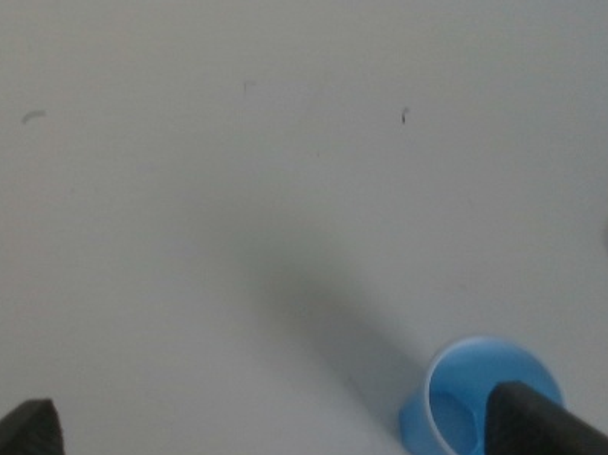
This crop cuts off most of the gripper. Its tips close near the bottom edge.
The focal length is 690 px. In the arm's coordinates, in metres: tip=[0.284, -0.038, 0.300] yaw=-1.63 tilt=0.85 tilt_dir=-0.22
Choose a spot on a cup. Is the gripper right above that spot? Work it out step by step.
Cup: pixel (471, 416)
Spot straight below the gripper: below the image
Error right in the image ≈ 0.161 m
Error up in the image ≈ 0.072 m
Image right, in the arm's axes = (cos(yaw), sin(yaw)) = (cos(-1.63), sin(-1.63)) = (-0.059, -0.998)
Image up, in the arm's axes = (-sin(yaw), cos(yaw)) = (0.998, -0.059)
Move = error right × image right + error up × image up = 0.161 × (-0.059, -0.998) + 0.072 × (0.998, -0.059) = (0.062, -0.165) m
Target = tip + move = (0.284, -0.038) + (0.062, -0.165) = (0.346, -0.203) m
Distance to move = √(0.062² + (-0.165)²) = 0.176 m
Lined up (within 0.02 m)? 0.176 ≥ 0.02, so no
